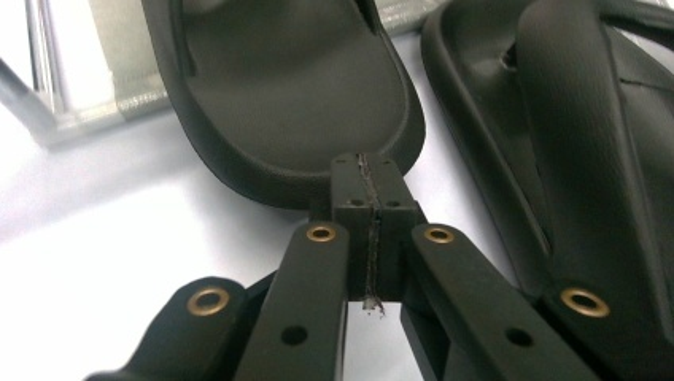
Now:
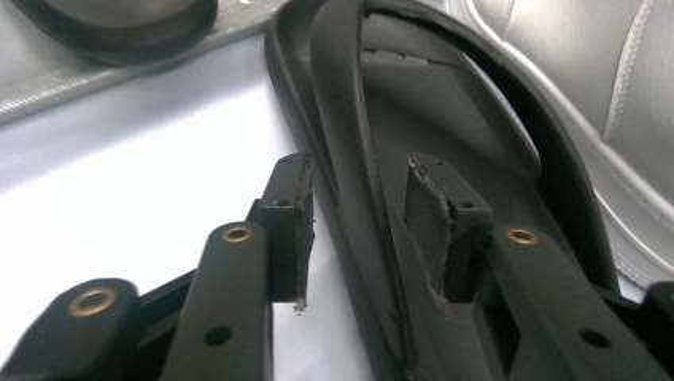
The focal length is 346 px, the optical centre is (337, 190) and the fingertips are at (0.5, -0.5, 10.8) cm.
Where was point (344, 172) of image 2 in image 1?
[567, 225]
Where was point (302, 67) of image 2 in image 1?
[472, 77]
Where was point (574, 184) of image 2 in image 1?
out of view
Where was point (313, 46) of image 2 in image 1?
[522, 56]
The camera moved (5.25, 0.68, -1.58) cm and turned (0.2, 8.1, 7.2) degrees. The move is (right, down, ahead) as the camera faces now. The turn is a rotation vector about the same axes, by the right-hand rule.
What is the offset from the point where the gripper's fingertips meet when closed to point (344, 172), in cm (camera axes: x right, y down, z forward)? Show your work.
In image 1: (567, 225)
Lens distortion: small
Without the rotation = (567, 225) rotated by (-0.2, -8.1, -7.2) degrees = (505, 200)
Parallax in x = 505 - 344 = 161 px
Pixels from centre = 505 - 337 = 168 px
Depth = (focal length · move right - pixels from centre · move ahead) / parallax = (346 · 5.25 - 168 · (-1.58)) / 161 = (1816.5 - (-265.44)) / 161 = 2081.94 / 161 = 12.9 cm
Right of the camera = (x - centre x) · depth / focal length = (344 - 337) · 12.9 / 346 = 0.3 cm
Down from the camera = (y - centre y) · depth / focal length = (172 - 190) · 12.9 / 346 = -0.7 cm
From the fingertips = (right, down, depth) - fingertips = (0.3, -0.7, 12.9) - (0.5, -0.5, 10.8) = (-0.2, -0.2, 2.1) cm
Between the fingers? no
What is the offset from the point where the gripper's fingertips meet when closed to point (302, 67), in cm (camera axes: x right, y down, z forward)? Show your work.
In image 1: (472, 77)
Lens distortion: small
Without the rotation = (472, 77) rotated by (-0.2, -8.1, -7.2) degrees = (404, 70)
Parallax in x = 404 - 302 = 102 px
Pixels from centre = 404 - 337 = 67 px
Depth = (focal length · move right - pixels from centre · move ahead) / parallax = (346 · 5.25 - 67 · (-1.58)) / 102 = (1816.5 - (-105.86)) / 102 = 1922.36 / 102 = 18.8 cm
Right of the camera = (x - centre x) · depth / focal length = (302 - 337) · 18.8 / 346 = -1.9 cm
Down from the camera = (y - centre y) · depth / focal length = (67 - 190) · 18.8 / 346 = -6.7 cm
From the fingertips = (right, down, depth) - fingertips = (-1.9, -6.7, 18.8) - (0.5, -0.5, 10.8) = (-2.4, -6.2, 8.0) cm
Between the fingers? no
